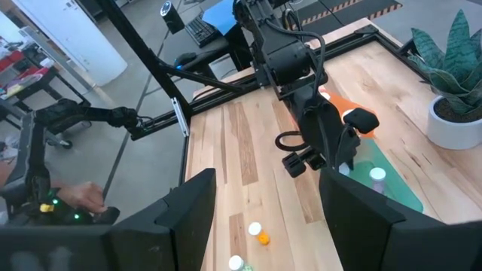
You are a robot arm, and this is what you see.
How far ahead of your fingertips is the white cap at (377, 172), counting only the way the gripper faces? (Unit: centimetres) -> 30.8
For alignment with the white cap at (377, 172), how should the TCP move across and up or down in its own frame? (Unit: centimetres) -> 24.4 to the right / 16.7 down
